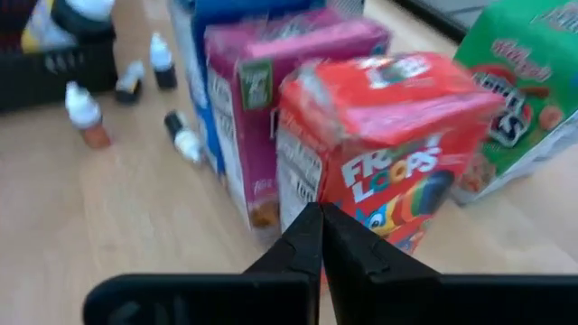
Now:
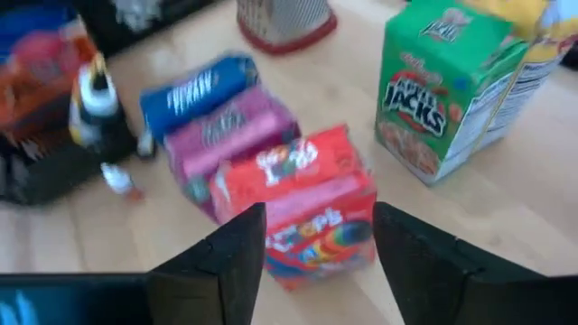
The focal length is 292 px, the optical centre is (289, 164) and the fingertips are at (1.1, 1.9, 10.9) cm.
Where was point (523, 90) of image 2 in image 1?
out of view
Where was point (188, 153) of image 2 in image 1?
[250, 39]
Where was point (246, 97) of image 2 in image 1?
[315, 13]
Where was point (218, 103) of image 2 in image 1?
[275, 14]
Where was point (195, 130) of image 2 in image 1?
[249, 29]
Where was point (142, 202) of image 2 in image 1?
[105, 149]
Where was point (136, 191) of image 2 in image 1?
[103, 133]
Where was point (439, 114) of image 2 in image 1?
[519, 119]
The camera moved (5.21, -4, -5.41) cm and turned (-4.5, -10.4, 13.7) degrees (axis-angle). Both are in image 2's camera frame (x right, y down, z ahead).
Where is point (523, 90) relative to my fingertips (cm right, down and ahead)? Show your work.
In image 1: out of view, so can't triangulate
Depth: about 19.6 cm
Right of the camera: about 15.9 cm
Down from the camera: about -5.0 cm
From the fingertips = (right, down, depth) - fingertips = (15.9, -5.0, 19.6) - (1.1, 1.9, 10.9) = (14.8, -6.9, 8.7) cm
Would the fingertips close on that exact spot? no
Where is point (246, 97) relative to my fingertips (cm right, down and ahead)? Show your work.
In image 1: (315, 13)
Lens distortion: small
With the camera's turn undone = (315, 13) rotated by (4.5, 10.4, -13.7) degrees = (329, -30)
Parallax in y = -30 - 97 = -127 px
Pixels from centre = -30 - 164 = -194 px
Depth = (focal length * move down - pixels from centre * move ahead) / parallax = (292 * (-4) - (-194) * (-5.41)) / (-127) = (-1168 - 1049.54) / (-127) = -2217.54 / (-127) = 17.5 cm
Right of the camera = (x - centre x) * depth / focal length = (246 - 289) * 17.5 / 292 = -2.6 cm
Down from the camera = (y - centre y) * depth / focal length = (97 - 164) * 17.5 / 292 = -4.0 cm
From the fingertips = (right, down, depth) - fingertips = (-2.6, -4.0, 17.5) - (1.1, 1.9, 10.9) = (-3.7, -5.9, 6.6) cm
Would the fingertips close on that exact spot? no
